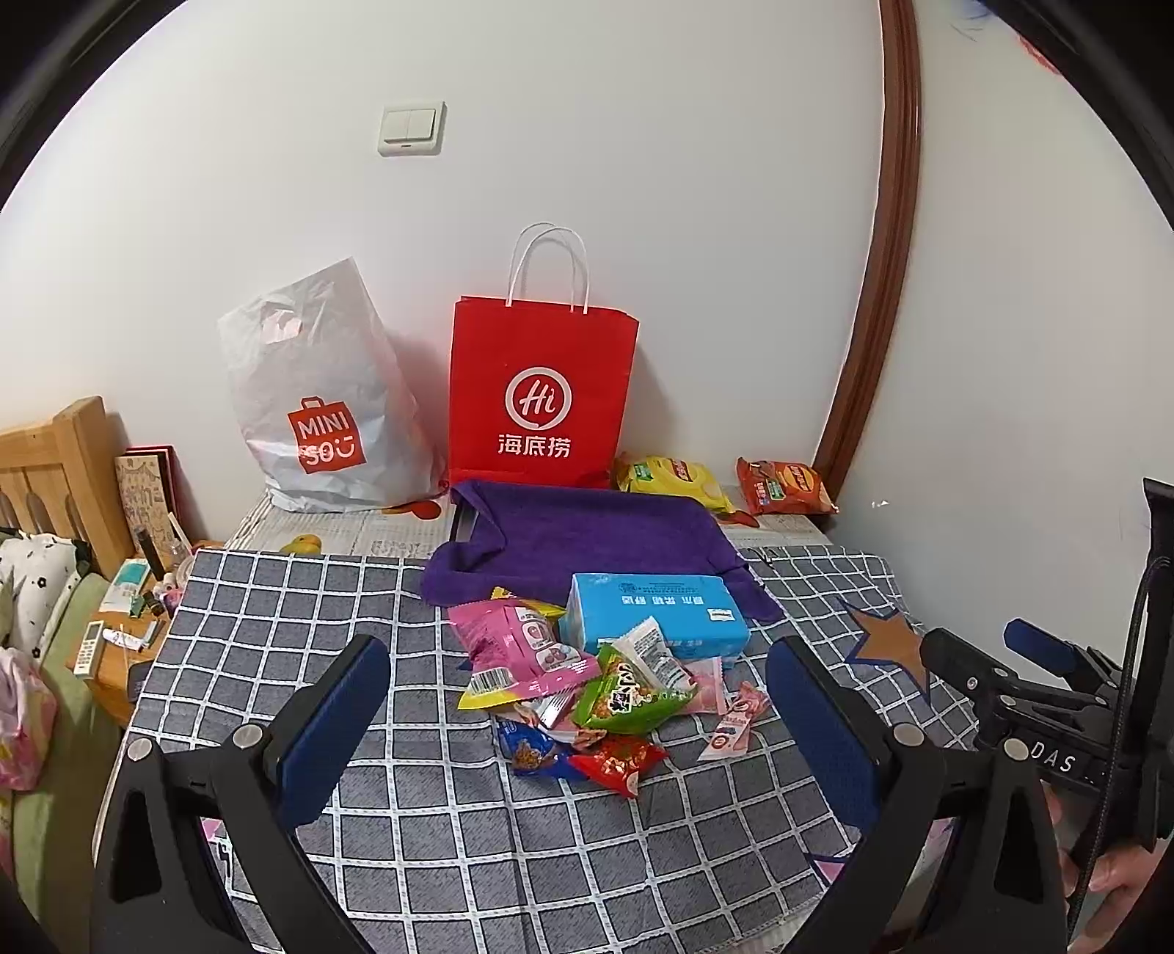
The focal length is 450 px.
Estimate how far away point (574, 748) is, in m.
0.297
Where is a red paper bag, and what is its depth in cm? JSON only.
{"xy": [540, 376], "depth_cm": 54.9}
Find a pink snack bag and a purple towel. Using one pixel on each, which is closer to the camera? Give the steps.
Pink snack bag: at (519, 660), depth ≈ 30.3 cm
Purple towel: at (532, 538), depth ≈ 55.4 cm
Depths: 30.3 < 55.4
Closer: pink snack bag
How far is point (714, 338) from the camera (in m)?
0.668
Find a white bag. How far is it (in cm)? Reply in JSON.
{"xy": [328, 415], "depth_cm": 47.4}
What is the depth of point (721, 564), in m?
0.519
